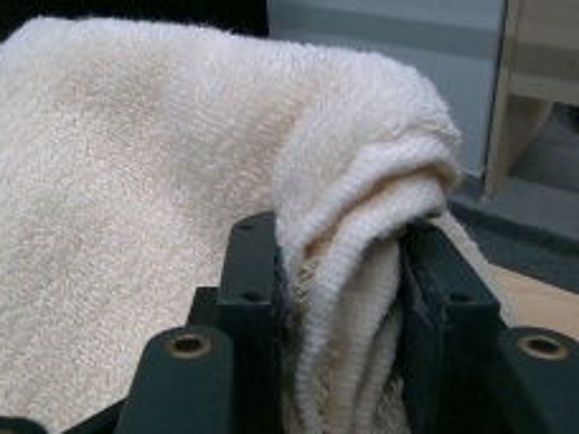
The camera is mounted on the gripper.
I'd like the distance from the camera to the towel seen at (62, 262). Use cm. It's roughly 12.7 cm from the lens.
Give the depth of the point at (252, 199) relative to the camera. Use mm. Depth: 112 mm.
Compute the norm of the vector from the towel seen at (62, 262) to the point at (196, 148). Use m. 0.042 m
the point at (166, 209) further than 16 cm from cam no
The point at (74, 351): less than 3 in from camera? no
